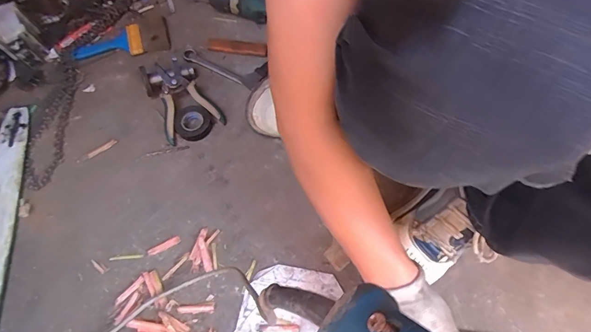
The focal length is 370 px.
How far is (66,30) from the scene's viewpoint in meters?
0.782

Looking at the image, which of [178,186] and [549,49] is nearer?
[549,49]

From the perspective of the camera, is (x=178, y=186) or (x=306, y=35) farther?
(x=178, y=186)

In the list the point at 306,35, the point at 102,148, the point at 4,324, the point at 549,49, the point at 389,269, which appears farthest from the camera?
the point at 102,148

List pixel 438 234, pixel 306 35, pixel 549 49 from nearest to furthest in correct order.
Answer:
pixel 549 49
pixel 306 35
pixel 438 234

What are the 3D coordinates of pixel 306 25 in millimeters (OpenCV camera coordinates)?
(8, -106, 278)

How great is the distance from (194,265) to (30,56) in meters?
0.557

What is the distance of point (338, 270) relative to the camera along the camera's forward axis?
546 millimetres

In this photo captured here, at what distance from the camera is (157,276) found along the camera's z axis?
0.549m

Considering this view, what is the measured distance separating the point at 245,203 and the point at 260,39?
330mm

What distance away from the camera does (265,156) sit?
62.9 centimetres

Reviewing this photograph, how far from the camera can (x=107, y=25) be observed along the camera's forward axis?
78.6 cm

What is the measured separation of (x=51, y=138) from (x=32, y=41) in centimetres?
22.2

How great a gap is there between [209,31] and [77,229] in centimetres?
43.7

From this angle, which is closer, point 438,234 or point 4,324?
point 438,234

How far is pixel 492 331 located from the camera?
503mm

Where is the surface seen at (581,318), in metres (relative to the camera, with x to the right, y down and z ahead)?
(0.397, 0.213, 0.515)

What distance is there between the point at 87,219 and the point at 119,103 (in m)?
0.220

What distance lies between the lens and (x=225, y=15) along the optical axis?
755mm

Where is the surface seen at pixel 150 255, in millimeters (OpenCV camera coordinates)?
(-222, 137, 566)

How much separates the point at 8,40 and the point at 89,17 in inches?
6.26

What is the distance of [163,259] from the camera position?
0.564 metres

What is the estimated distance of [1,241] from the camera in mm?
577
